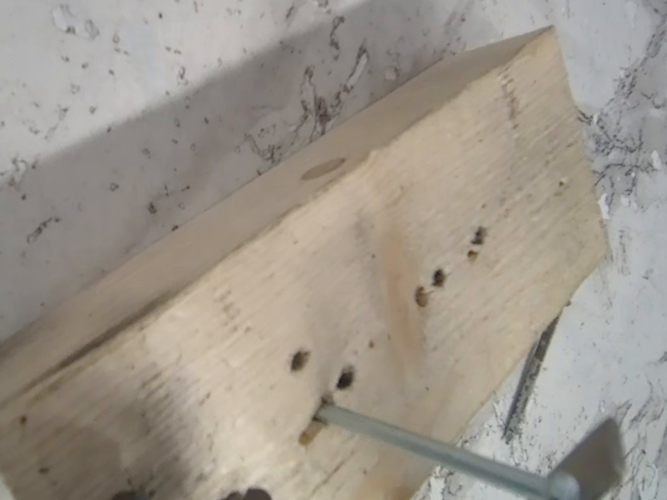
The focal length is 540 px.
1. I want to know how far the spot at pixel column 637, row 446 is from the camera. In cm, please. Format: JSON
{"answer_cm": 34.9}
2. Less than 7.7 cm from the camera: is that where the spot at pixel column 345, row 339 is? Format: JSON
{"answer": false}
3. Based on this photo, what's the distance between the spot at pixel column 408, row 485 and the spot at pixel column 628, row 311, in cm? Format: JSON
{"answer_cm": 23.0}
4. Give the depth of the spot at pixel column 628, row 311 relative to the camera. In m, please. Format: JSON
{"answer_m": 0.337}
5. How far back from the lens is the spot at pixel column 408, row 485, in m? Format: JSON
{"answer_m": 0.148}
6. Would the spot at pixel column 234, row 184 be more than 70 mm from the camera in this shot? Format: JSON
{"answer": true}
